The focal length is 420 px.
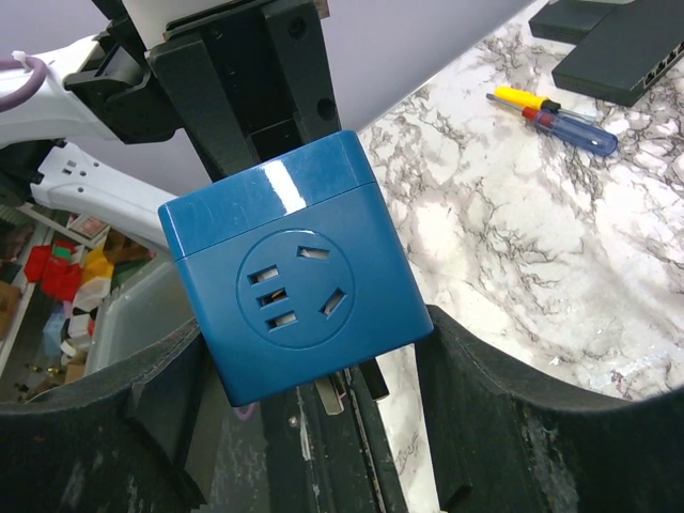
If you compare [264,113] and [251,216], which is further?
[264,113]

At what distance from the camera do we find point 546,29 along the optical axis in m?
0.55

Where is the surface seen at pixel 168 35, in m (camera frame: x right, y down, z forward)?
(-0.069, -0.088, 0.163)

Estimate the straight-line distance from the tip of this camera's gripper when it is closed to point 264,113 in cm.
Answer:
10.1

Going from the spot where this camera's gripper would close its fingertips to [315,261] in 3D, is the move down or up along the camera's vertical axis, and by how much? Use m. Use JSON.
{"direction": "up", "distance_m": 0.019}

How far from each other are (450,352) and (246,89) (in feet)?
0.48

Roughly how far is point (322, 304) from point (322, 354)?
13mm

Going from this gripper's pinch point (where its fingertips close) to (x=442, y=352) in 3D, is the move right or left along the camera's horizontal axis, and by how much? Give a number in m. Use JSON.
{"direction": "right", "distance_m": 0.030}

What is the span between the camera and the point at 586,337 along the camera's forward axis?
0.36 metres

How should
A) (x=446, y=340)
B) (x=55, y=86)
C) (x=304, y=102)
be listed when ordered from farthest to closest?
(x=55, y=86)
(x=304, y=102)
(x=446, y=340)

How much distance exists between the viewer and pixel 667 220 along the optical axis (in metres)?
0.36

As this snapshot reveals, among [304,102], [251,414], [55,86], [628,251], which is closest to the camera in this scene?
[304,102]

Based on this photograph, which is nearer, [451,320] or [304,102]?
[451,320]

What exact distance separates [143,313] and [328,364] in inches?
33.16

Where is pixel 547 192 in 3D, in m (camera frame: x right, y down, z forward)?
(0.217, -0.072, 0.447)

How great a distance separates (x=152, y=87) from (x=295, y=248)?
21.5 centimetres

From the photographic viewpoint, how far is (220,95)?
6.51 inches

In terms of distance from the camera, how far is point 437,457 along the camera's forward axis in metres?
0.11

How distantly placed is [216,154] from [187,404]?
10.9 centimetres

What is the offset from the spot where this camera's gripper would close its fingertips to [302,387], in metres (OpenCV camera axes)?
(-0.045, 0.135, 0.356)

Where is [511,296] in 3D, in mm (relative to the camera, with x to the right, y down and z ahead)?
(165, 37, 415)

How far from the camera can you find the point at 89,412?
6.1cm

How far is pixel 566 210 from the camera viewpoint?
42.5 centimetres

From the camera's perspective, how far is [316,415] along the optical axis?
476 millimetres

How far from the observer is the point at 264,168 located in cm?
10.6

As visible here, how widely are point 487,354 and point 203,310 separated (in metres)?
0.07

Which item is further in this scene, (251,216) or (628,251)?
(628,251)
